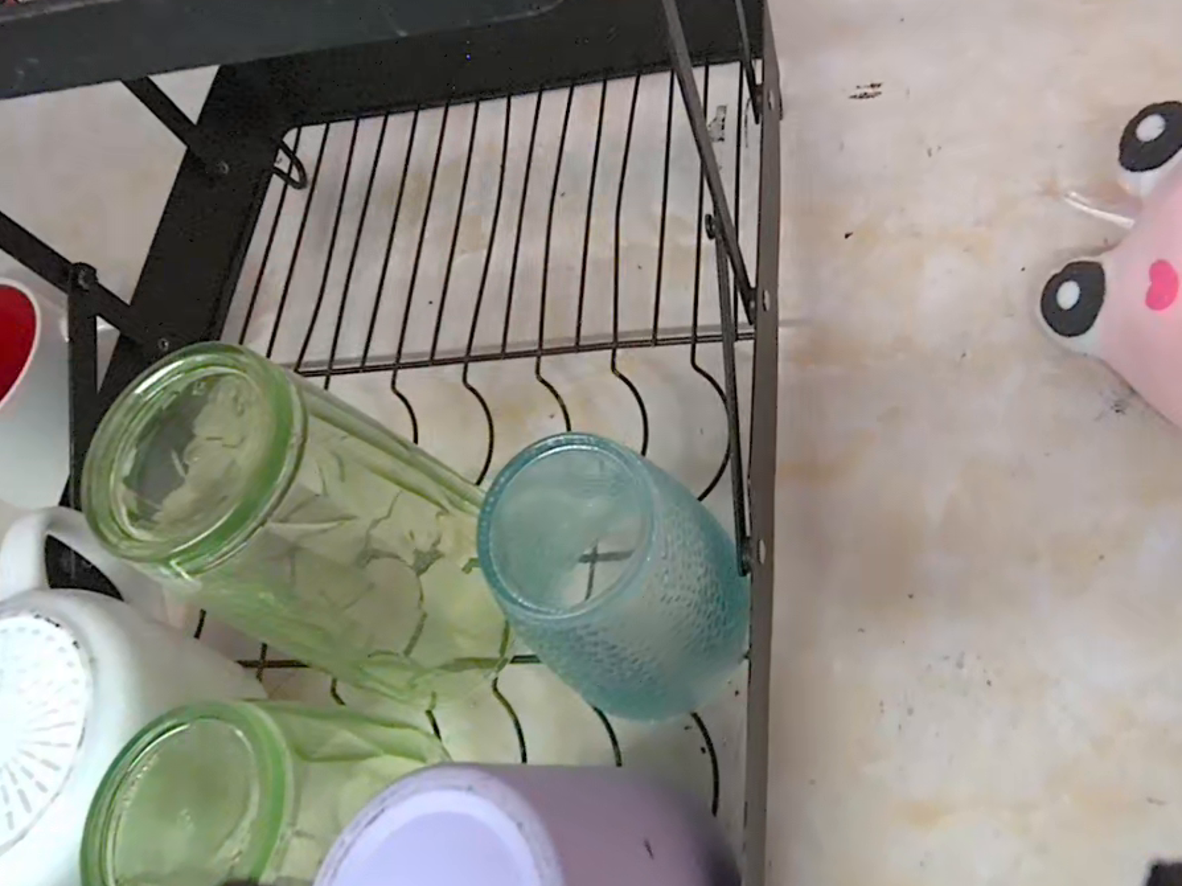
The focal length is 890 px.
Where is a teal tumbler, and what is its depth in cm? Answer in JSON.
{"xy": [608, 561], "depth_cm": 25.6}
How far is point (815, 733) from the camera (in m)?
0.331
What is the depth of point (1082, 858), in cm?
29.7
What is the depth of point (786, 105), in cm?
45.6
